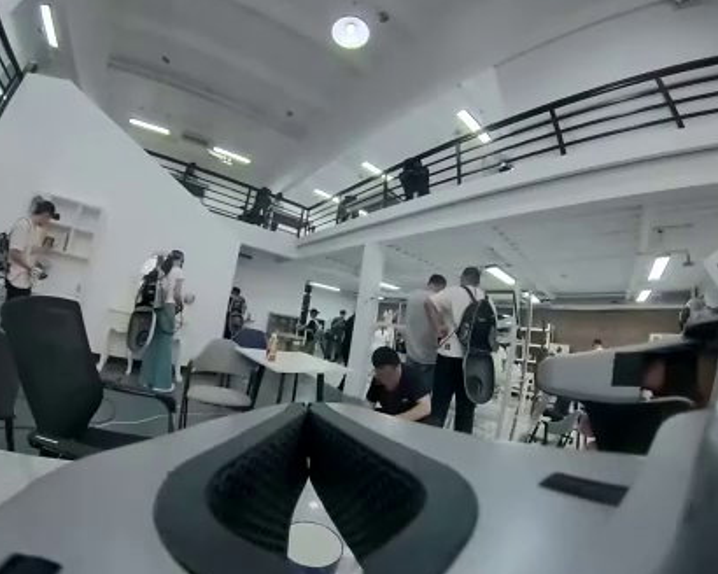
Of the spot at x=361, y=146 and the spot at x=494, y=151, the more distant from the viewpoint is the spot at x=361, y=146.
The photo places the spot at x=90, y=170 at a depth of 1.99 meters.
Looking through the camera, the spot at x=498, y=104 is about 4.44 meters away.
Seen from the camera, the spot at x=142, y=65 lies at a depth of 3.54 meters.
